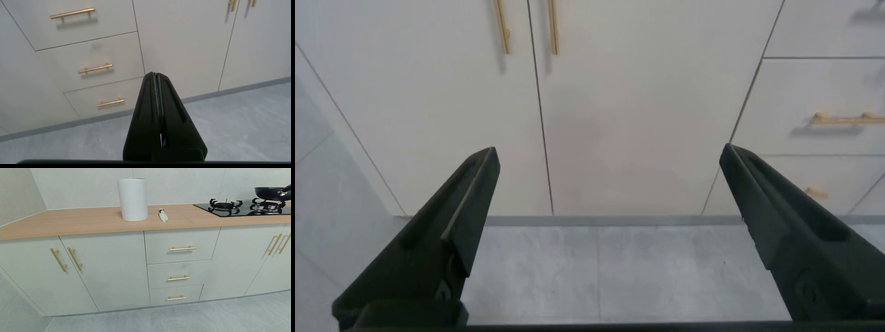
Checking the cabinet doors at pixel column 599, row 92 against the point at column 685, row 232, the farther from the camera turns out to be the point at column 685, row 232.
Checking the point at column 665, row 127 against the point at column 505, row 272, the farther from the camera turns out to be the point at column 505, row 272.
Checking the point at column 534, row 253 against the point at column 688, row 172, the farther from the camera turns out to be the point at column 534, row 253.
Checking the point at column 448, row 63 against the point at column 845, row 210, the farther from the camera turns out to be the point at column 845, row 210.
The distance separating the point at column 845, row 210 and the cabinet doors at pixel column 599, row 92 is roughly 76.7 centimetres.
The 3D distance between the point at column 688, row 172 and the point at column 665, row 127 comes to 14.8 centimetres.
